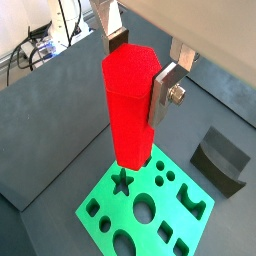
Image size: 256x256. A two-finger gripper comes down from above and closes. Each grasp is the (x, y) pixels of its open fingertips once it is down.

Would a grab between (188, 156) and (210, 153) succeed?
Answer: Yes

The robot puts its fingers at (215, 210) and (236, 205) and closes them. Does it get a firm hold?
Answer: No

